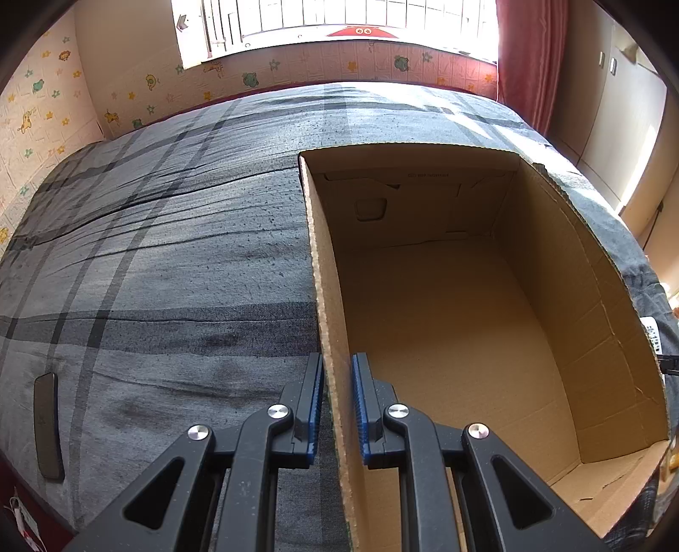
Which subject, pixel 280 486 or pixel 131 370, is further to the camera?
pixel 131 370

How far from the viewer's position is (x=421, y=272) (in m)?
0.246

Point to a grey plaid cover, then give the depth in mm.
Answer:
(169, 255), 288 mm

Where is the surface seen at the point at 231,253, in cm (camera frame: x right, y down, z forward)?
(-11.8, -4.6, 27.9)

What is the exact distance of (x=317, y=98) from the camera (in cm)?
57.2

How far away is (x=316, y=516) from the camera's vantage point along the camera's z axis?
0.435ft

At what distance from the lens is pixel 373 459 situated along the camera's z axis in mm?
66

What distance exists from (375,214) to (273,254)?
11.5cm

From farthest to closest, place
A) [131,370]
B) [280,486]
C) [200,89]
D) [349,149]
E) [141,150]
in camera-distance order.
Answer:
[200,89], [141,150], [131,370], [349,149], [280,486]

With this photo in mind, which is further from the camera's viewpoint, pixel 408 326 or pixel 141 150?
pixel 141 150

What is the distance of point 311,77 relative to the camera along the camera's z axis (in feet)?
2.912

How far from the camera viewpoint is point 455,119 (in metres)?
0.508

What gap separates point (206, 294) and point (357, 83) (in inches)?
32.16

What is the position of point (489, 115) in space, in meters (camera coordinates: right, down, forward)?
(0.479, -0.551, 0.557)

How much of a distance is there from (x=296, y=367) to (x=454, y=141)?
1.718 feet

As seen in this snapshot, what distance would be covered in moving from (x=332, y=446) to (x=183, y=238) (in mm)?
306

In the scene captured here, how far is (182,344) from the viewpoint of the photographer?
215 mm

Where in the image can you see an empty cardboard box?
(326, 272)

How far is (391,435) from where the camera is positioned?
73 mm
